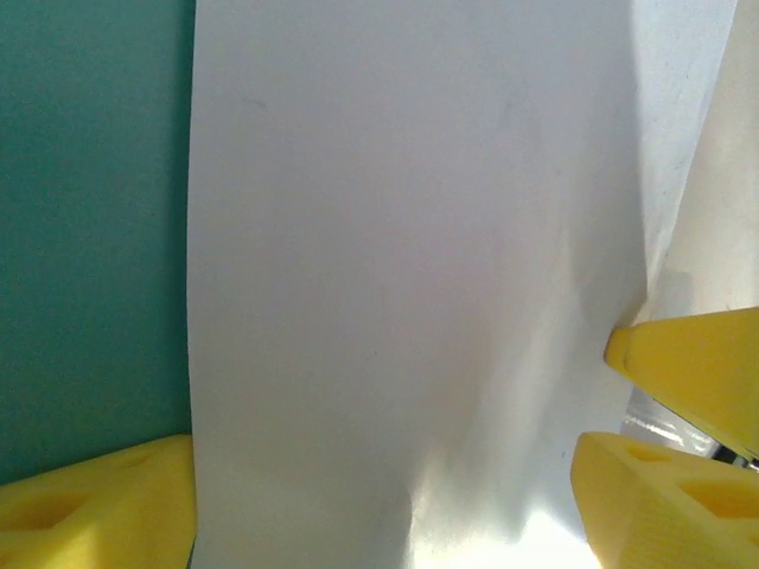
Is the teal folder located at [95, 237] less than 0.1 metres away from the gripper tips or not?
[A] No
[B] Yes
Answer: B
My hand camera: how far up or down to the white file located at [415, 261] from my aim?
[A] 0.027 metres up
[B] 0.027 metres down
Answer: A
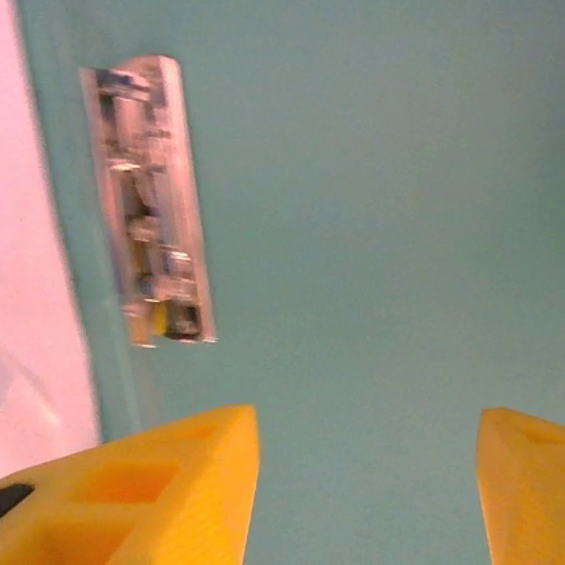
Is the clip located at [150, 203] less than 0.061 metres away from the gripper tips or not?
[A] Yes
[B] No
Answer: B
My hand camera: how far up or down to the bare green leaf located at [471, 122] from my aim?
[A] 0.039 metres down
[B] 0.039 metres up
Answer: B
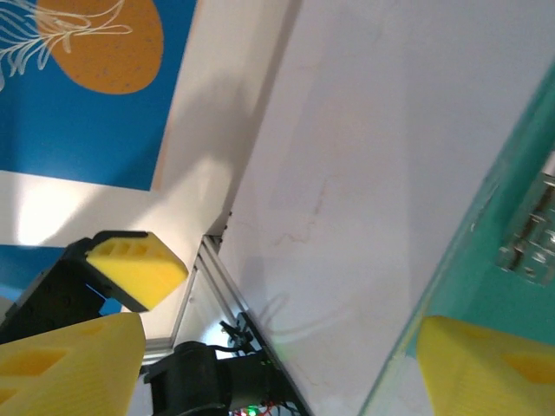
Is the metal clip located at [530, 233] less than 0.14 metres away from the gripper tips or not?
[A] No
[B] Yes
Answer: A
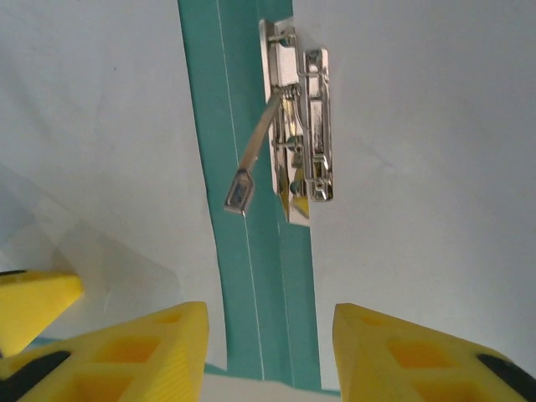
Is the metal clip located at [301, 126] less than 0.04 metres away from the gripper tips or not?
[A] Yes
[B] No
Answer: B
